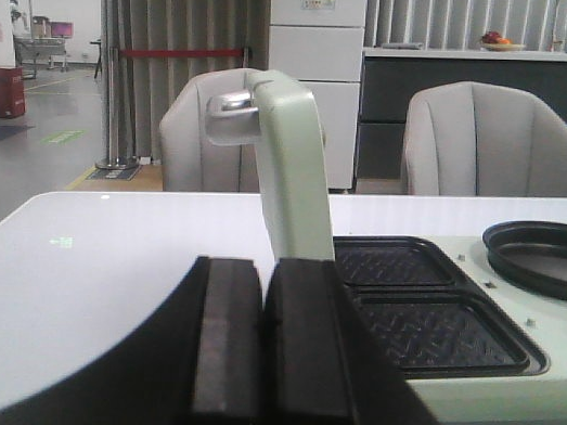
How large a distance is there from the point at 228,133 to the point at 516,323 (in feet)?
0.902

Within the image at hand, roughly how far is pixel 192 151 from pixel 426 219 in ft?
2.892

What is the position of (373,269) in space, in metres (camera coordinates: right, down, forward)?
(0.088, 0.056, 0.532)

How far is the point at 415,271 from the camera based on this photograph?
0.531 meters

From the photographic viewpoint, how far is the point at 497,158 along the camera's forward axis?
1.411 m

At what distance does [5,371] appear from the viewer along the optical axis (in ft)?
1.466

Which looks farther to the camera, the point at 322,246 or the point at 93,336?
the point at 93,336

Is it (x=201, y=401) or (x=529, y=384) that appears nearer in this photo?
(x=201, y=401)

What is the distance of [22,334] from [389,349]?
0.333 meters

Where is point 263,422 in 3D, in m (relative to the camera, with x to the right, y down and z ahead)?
(-0.003, 0.029, 0.077)

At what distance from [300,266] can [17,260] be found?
0.628 meters

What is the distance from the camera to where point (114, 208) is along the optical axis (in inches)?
32.83

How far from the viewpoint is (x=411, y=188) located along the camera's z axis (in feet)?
4.283

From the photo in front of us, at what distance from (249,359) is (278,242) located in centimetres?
26.7

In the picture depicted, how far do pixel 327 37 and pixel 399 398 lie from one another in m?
3.249

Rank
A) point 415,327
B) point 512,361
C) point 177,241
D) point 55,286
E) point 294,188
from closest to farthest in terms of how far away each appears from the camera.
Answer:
point 294,188
point 512,361
point 415,327
point 55,286
point 177,241

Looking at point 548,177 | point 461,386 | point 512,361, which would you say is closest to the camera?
point 461,386

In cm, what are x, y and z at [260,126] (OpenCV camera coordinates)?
(-1.5, -5.5, 33.6)

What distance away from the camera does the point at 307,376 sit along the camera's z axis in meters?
0.079

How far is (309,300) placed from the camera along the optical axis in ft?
0.323

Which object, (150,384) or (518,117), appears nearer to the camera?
(150,384)

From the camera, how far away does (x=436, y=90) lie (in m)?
1.404

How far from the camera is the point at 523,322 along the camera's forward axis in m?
0.441
